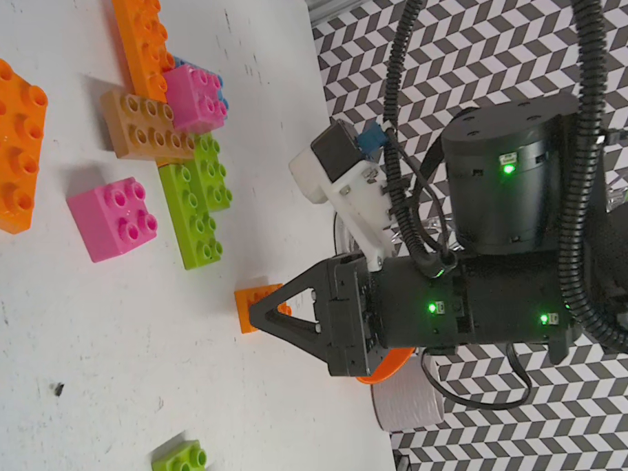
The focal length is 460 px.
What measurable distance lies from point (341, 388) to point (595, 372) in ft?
1.330

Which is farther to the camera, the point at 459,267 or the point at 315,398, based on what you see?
the point at 315,398

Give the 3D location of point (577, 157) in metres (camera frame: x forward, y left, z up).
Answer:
(0.232, -0.121, 0.033)

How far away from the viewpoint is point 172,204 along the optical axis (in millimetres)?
297

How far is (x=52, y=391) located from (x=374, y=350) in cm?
18.1

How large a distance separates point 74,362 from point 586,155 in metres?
0.252

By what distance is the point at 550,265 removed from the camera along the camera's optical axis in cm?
26.0

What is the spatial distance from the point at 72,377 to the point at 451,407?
27.26 inches

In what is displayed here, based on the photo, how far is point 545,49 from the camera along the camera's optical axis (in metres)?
0.738

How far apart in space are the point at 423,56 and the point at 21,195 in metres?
0.715

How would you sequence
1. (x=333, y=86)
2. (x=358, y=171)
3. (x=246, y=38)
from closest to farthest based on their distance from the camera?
1. (x=358, y=171)
2. (x=246, y=38)
3. (x=333, y=86)

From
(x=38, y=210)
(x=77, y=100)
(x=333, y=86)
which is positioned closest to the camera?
(x=38, y=210)

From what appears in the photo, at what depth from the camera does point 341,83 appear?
2.707 feet

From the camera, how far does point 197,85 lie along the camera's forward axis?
0.952 feet

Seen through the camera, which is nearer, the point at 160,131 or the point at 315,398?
the point at 160,131

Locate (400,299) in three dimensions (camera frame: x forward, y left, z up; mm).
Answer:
(289, -52, -38)

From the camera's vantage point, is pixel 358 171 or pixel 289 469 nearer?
pixel 358 171

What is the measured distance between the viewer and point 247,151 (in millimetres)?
435

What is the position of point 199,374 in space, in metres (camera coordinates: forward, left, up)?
(0.290, 0.075, -0.087)

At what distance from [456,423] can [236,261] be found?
1.845ft

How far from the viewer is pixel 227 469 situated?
11.61 inches

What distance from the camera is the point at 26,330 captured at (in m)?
0.181

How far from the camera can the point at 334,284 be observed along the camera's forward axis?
28.7 centimetres
